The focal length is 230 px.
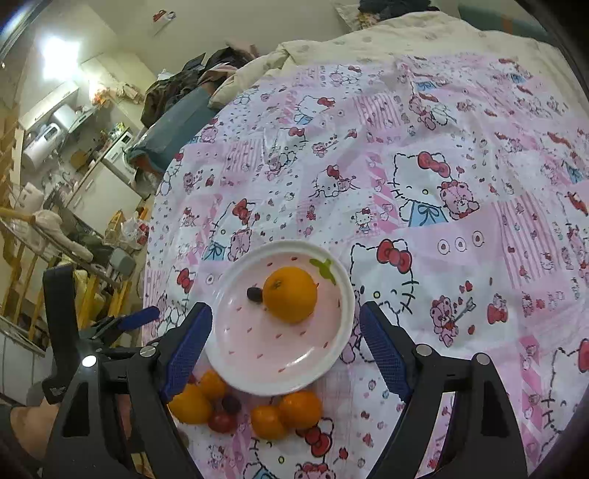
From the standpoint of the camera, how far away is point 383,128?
34.1 centimetres

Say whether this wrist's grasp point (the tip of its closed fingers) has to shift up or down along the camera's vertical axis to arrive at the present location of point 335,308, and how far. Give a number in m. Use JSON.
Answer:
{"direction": "down", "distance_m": 0.033}

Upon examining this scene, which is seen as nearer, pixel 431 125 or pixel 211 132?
pixel 431 125

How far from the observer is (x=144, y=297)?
43.9 centimetres

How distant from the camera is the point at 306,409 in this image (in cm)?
17.0

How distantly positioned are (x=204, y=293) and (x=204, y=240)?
11.3cm

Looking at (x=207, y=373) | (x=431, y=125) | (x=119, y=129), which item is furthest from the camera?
(x=119, y=129)

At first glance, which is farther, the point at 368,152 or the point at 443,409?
the point at 368,152

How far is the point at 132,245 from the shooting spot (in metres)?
1.706

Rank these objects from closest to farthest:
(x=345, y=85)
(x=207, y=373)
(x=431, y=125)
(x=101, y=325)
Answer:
(x=101, y=325), (x=207, y=373), (x=431, y=125), (x=345, y=85)

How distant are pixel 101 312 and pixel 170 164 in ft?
5.362

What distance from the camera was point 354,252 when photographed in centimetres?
26.1

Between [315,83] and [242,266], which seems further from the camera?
[315,83]

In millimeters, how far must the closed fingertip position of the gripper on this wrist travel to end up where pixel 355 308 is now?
126

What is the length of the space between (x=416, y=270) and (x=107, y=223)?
2.608 metres

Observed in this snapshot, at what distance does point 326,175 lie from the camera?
32.7 centimetres

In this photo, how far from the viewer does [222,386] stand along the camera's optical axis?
0.743 feet

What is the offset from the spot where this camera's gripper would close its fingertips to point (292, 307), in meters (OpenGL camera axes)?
(0.006, -0.029, -0.104)

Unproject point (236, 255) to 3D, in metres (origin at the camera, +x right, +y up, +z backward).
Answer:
(-0.076, -0.016, -0.351)

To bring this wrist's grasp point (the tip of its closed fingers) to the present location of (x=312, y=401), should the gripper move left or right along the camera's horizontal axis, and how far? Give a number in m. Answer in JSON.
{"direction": "right", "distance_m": 0.025}

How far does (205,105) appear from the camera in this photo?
2.175 feet

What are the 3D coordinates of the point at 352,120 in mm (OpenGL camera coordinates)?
(125, 233, -365)

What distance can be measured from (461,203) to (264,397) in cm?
32.6

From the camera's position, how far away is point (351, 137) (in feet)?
1.109

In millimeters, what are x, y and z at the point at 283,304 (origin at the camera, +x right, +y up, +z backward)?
(-2, -62, -236)

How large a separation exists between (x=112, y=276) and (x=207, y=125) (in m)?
1.859

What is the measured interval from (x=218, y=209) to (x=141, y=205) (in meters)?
2.418
